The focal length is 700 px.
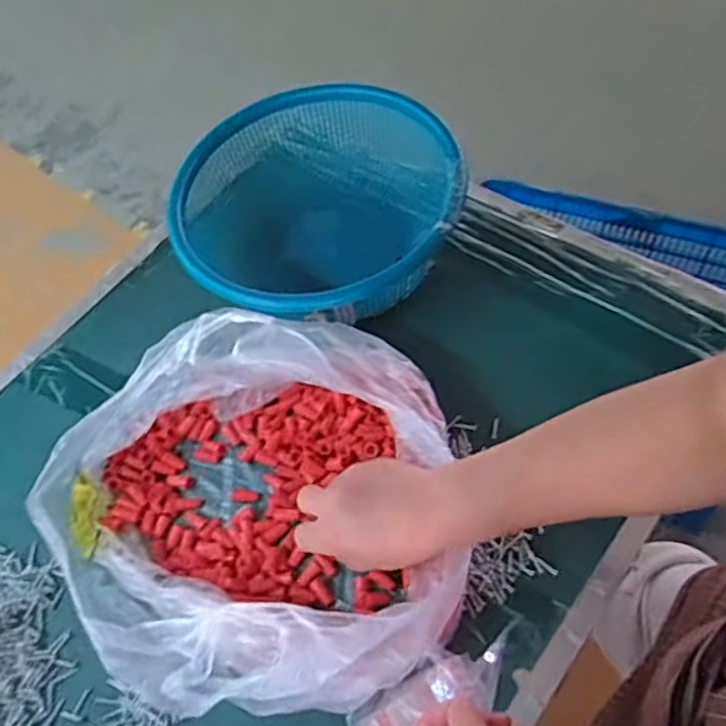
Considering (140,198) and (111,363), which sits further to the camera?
(140,198)

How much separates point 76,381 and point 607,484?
0.529 metres

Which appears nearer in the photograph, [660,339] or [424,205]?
[660,339]

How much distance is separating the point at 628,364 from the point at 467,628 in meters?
0.286

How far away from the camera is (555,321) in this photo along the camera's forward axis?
0.692 meters

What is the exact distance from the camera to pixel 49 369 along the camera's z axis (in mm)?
726

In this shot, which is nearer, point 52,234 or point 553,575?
point 553,575

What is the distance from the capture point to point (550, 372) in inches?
26.52

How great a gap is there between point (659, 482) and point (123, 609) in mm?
428

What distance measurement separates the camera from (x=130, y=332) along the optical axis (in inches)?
29.46

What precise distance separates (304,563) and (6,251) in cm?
170.8

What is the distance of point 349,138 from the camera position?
2.607 feet

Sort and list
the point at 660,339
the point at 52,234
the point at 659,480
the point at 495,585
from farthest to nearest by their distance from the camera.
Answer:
the point at 52,234 > the point at 660,339 > the point at 495,585 > the point at 659,480

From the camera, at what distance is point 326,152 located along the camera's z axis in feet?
2.725

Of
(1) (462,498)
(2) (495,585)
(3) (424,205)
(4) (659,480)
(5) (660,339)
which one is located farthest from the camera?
(3) (424,205)

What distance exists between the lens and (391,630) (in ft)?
1.559

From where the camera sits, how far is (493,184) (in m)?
1.410

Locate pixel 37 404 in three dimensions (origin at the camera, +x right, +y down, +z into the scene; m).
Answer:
(-0.337, 0.043, 0.709)

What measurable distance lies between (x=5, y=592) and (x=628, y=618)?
2.064 ft

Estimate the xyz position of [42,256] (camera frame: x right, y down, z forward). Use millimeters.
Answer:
(-909, -303, 1938)

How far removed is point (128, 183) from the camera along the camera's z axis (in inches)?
80.32

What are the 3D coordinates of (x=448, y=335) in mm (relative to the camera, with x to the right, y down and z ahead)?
(84, -27, 688)

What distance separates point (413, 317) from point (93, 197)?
1675 mm
